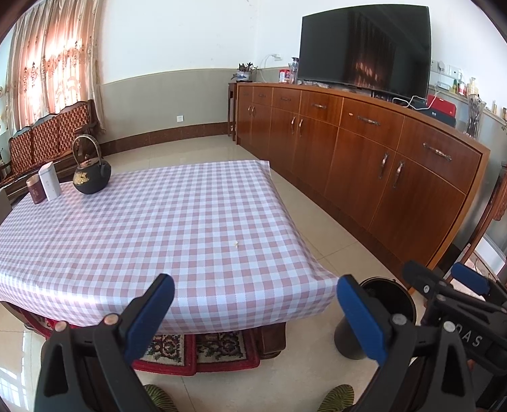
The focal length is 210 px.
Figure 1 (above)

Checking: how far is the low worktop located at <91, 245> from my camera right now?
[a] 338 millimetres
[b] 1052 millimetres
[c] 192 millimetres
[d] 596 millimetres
a
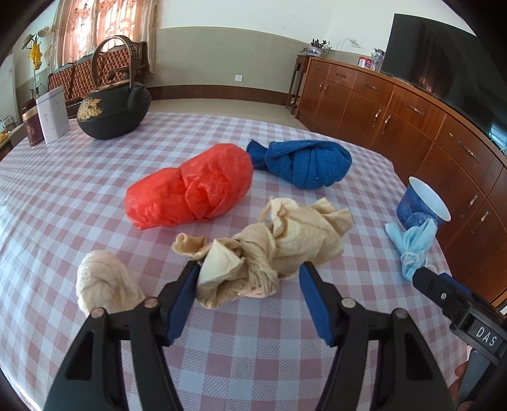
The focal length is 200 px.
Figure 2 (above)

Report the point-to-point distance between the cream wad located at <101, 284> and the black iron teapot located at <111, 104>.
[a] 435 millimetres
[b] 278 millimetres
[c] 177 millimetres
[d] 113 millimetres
b
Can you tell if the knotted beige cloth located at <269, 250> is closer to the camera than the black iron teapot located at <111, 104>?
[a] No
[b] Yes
b
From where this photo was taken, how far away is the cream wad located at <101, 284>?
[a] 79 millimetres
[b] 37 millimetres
a
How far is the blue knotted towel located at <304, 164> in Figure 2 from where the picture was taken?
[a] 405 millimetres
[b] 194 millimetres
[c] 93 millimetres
b
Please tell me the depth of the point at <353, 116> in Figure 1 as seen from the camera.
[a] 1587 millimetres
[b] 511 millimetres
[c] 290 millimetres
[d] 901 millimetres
d
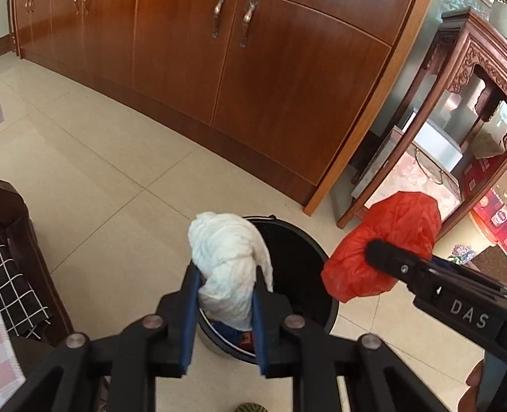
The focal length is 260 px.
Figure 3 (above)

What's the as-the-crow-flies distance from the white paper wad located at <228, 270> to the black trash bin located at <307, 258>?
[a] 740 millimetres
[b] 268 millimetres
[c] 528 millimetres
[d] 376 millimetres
d
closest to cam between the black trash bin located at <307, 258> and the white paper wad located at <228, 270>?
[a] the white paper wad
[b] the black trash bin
a
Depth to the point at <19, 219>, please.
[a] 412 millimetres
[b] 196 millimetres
a
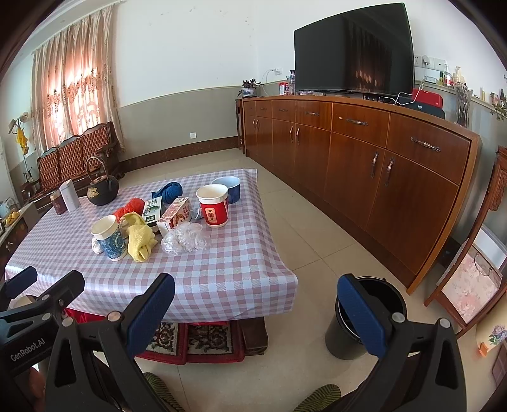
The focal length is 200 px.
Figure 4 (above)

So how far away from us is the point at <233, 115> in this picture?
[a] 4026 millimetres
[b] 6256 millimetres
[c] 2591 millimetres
c
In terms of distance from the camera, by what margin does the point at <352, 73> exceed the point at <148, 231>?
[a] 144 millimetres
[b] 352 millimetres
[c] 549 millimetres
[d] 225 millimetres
c
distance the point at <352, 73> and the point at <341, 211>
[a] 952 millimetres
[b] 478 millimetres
a
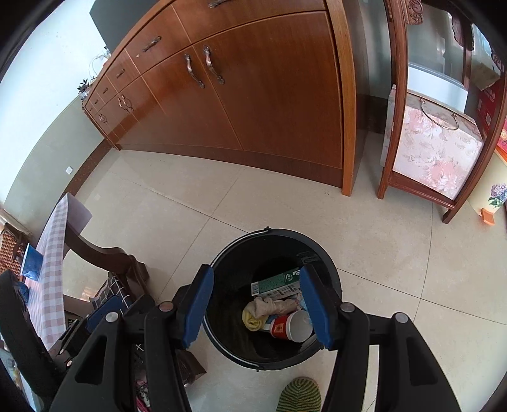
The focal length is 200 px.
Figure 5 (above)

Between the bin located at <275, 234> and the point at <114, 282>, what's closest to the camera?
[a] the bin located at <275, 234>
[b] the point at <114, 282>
a
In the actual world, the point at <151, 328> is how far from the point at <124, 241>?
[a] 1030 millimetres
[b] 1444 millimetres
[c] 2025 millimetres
a
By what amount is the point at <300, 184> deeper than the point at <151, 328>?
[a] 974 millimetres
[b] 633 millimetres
b
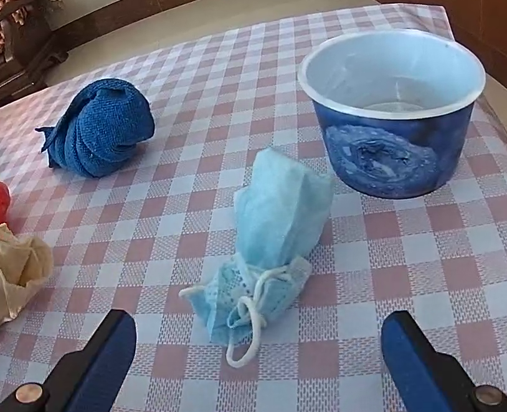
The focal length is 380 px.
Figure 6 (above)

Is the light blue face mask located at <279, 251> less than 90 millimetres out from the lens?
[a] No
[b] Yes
a
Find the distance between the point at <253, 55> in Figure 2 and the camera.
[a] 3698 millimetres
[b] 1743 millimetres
b
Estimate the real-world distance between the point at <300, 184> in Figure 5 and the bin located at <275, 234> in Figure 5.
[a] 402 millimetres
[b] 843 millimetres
a
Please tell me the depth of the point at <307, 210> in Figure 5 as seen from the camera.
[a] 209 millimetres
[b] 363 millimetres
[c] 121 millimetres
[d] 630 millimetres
d
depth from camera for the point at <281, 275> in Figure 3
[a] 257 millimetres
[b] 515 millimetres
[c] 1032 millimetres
b
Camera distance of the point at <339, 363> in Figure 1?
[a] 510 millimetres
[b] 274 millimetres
a
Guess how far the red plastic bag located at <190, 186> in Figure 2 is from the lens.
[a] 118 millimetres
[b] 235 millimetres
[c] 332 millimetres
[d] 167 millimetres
a
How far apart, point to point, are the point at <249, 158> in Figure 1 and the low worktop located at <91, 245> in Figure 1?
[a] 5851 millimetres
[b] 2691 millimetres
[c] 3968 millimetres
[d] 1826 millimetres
d
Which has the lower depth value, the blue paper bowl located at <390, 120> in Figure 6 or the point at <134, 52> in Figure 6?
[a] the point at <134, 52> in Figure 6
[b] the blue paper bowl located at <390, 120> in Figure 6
b
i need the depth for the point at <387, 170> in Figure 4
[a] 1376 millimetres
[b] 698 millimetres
b
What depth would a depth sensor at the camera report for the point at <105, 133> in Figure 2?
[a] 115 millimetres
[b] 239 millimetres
b
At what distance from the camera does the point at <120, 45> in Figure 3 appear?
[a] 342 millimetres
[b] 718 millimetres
b
